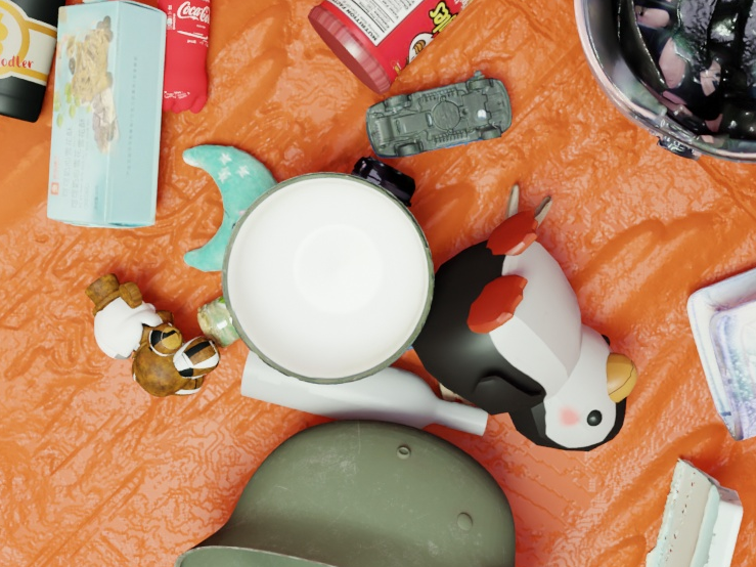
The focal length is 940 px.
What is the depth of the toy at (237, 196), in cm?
77.0
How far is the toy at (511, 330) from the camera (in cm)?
73.4
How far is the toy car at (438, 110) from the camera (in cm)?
76.3
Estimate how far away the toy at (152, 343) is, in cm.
75.0
